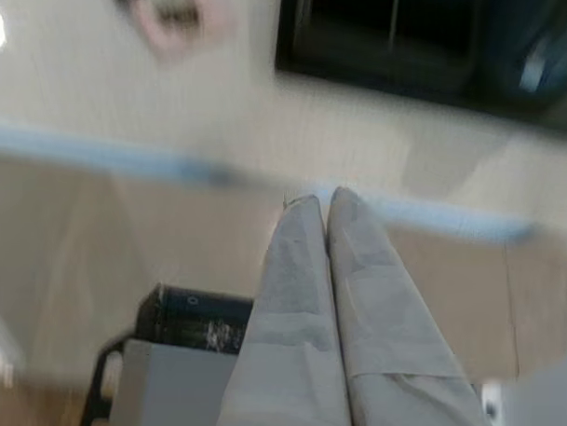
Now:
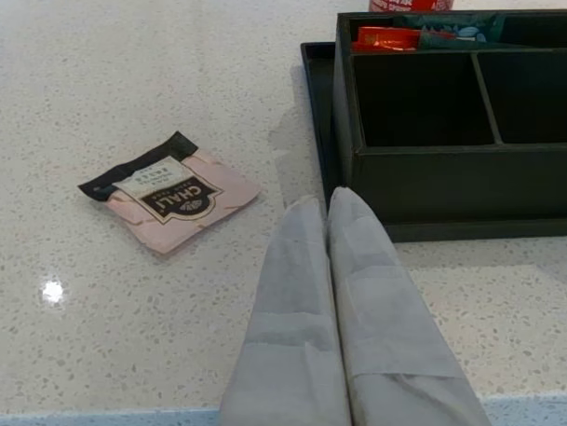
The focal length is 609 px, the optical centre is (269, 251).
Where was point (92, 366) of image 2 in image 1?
[112, 113]
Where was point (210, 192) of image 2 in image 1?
[201, 18]
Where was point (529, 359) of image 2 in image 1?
[368, 170]
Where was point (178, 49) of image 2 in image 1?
out of view
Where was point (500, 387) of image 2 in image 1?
[346, 181]
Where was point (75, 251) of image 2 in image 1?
[103, 31]
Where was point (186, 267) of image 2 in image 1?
[178, 62]
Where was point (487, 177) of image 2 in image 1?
[377, 57]
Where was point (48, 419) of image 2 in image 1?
[84, 138]
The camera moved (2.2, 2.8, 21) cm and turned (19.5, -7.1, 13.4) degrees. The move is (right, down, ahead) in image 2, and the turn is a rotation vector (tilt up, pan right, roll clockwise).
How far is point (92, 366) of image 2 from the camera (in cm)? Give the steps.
In image 1: (112, 113)
Lens distortion: small
Without the rotation = (112, 113) rotated by (-19.5, 7.1, -13.4) degrees = (189, 352)
Shift in x = 189 − 92 = 97 px
Pixels from centre = 189 − 269 = -80 px
Depth = (focal length × move right − pixels from centre × move ahead) / shift = (609 × 2.2 − (-80) × 21) / 97 = (1339.8 − (-1680)) / 97 = 3019.8 / 97 = 31.1 cm
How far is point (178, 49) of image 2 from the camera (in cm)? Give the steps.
In image 1: out of view, so can't triangulate
Depth by eye ≈ 54.3 cm
